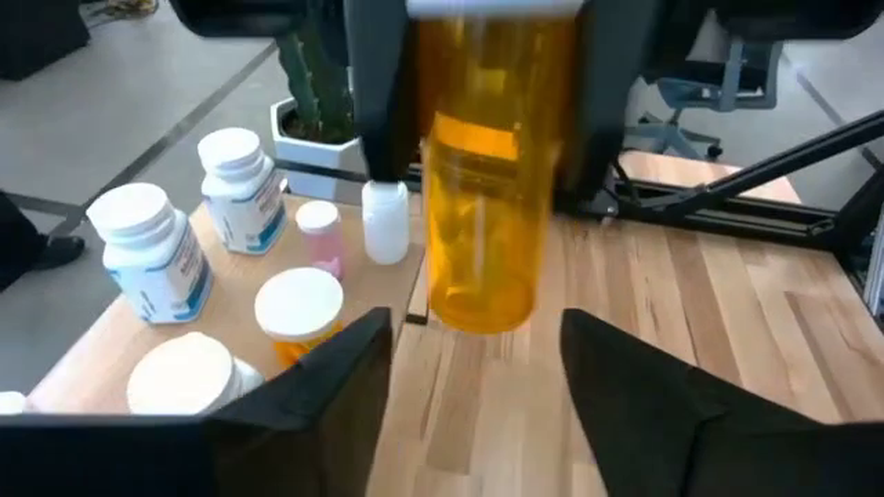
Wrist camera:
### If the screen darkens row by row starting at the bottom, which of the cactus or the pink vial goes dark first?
The pink vial

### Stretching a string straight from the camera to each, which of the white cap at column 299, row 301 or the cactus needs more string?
The cactus

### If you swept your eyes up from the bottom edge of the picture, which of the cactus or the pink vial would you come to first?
The pink vial

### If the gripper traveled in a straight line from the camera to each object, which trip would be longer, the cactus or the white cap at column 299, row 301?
The cactus

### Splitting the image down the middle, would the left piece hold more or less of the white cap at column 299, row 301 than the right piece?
More

